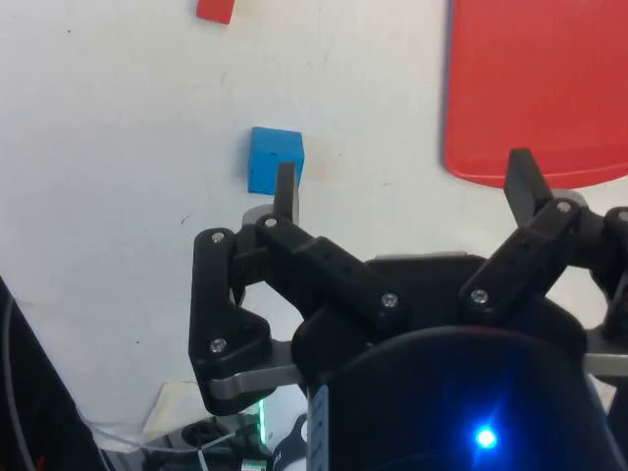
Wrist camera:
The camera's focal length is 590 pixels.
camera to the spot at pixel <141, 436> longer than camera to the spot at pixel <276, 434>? yep
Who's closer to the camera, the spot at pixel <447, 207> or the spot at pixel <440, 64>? the spot at pixel <440, 64>
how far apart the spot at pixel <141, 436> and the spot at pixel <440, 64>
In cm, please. about 67.4 cm
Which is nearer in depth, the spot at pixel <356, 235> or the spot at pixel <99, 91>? the spot at pixel <99, 91>
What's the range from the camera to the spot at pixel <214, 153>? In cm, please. about 61.6 cm
